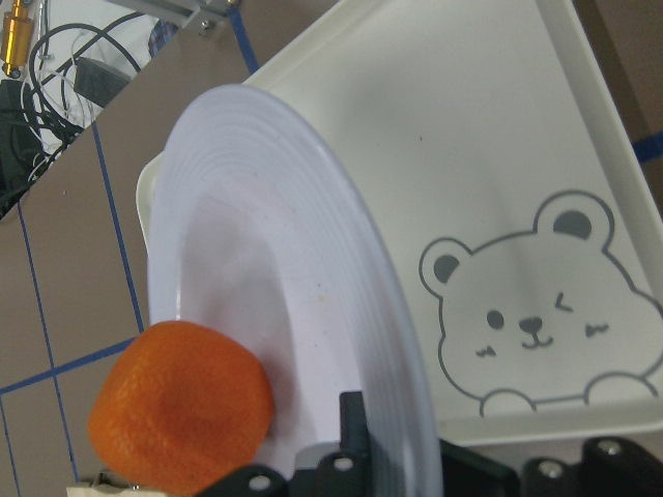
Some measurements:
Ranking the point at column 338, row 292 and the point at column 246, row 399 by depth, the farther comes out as the point at column 246, row 399.
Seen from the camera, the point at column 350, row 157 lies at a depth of 31 centimetres.
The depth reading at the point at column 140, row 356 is 24 centimetres.
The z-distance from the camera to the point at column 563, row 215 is 23 centimetres.
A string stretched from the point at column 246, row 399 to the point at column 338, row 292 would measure 13 centimetres.
